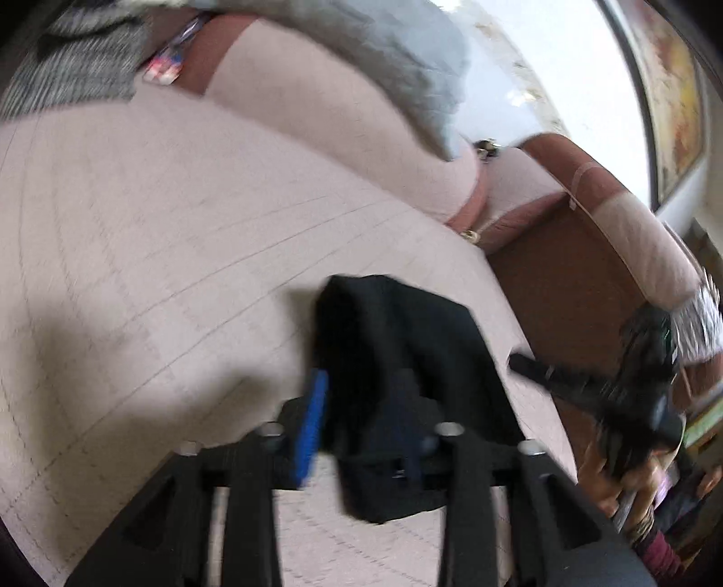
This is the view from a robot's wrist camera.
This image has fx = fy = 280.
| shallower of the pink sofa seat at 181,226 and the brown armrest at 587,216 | the pink sofa seat |
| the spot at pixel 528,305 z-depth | 26.9 in |
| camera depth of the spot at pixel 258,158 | 11.9 in |
